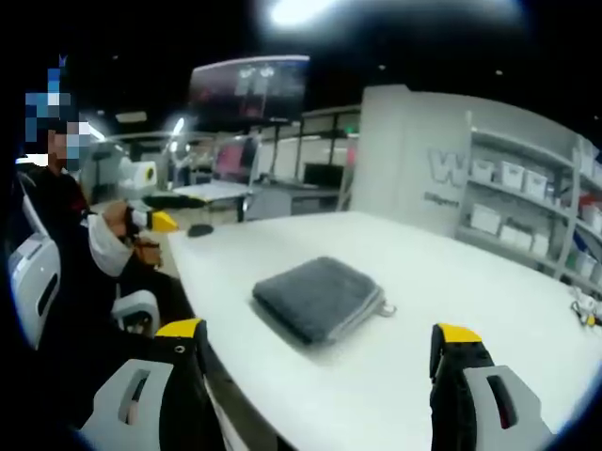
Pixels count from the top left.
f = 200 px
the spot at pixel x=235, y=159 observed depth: 0.814 m.
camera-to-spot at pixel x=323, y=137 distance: 3.961 m.
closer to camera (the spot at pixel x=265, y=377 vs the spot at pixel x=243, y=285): The spot at pixel x=265, y=377.
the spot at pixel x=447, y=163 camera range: 2.154 m.
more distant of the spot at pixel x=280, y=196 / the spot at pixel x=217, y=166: The spot at pixel x=280, y=196.
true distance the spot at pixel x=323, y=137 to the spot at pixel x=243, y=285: 4.219 m.
